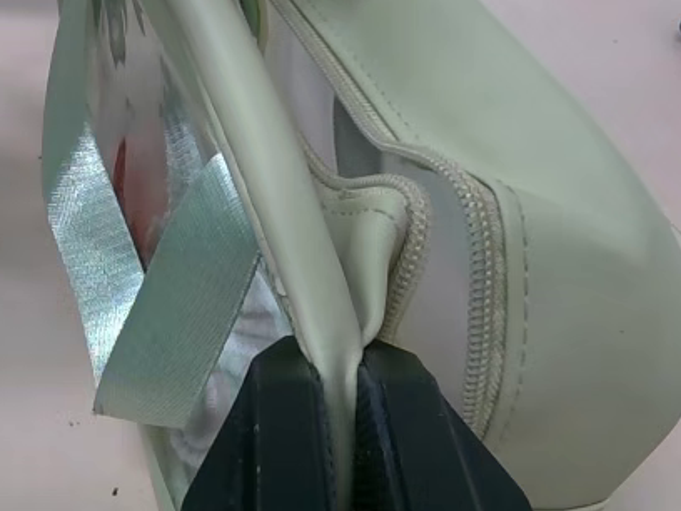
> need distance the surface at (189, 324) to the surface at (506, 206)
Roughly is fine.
6 centimetres
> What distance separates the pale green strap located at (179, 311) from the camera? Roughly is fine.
12 centimetres
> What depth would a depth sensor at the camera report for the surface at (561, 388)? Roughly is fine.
11 centimetres
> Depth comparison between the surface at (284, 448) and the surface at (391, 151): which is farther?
The surface at (391, 151)
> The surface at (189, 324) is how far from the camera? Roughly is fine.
12 centimetres
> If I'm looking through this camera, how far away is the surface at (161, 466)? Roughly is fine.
21 centimetres
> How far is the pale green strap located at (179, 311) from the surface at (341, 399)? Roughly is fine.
5 centimetres
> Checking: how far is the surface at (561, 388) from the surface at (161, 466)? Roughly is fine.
15 centimetres
